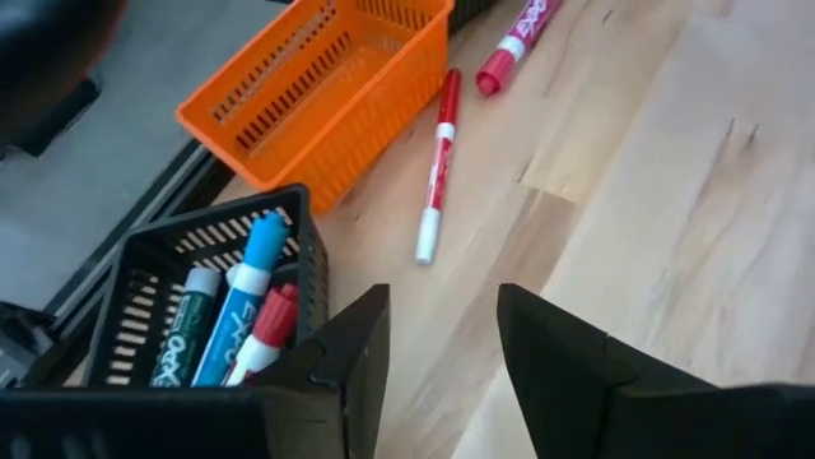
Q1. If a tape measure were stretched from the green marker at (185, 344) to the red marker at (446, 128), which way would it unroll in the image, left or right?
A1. right

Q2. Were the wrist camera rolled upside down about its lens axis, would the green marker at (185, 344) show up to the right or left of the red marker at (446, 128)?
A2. right

